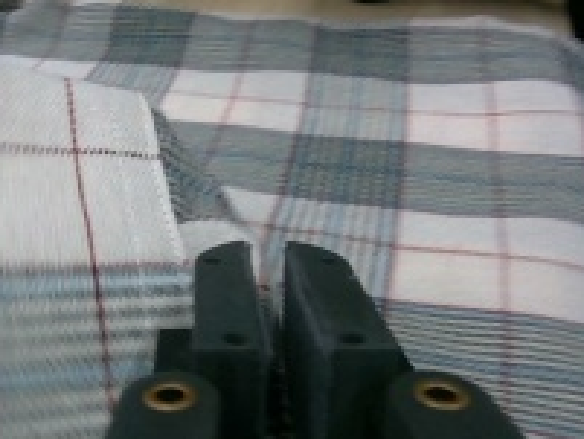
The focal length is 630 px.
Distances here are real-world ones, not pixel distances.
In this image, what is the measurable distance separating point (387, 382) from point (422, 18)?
0.811 ft

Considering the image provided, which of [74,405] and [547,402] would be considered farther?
[547,402]

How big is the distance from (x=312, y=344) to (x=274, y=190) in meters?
0.130

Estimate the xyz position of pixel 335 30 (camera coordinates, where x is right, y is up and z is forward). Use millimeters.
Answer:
(18, 84, 291)

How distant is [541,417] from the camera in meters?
0.151

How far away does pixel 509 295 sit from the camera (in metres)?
0.177

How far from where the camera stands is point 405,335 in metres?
0.167

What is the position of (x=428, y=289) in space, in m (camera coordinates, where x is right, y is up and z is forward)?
(0.037, -0.020, 0.180)

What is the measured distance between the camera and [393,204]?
0.206 metres

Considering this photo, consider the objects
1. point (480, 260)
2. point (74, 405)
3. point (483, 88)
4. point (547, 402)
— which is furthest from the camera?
point (483, 88)

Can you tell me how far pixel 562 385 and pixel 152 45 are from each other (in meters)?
0.212

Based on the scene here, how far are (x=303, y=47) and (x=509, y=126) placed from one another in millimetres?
95

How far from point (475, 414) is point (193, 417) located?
0.031 metres

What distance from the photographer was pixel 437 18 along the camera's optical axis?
29.4 centimetres

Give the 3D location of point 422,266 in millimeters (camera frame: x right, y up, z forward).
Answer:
(37, -14, 186)

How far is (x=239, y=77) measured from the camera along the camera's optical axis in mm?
265

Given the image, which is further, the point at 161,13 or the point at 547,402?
the point at 161,13

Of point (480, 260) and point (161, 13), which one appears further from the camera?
point (161, 13)

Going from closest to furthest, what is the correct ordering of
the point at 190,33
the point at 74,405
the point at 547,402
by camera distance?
the point at 74,405 → the point at 547,402 → the point at 190,33

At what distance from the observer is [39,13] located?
0.966ft

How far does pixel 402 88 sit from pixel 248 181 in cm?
8.1

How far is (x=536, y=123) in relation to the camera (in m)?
0.234

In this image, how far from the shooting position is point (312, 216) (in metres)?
0.202
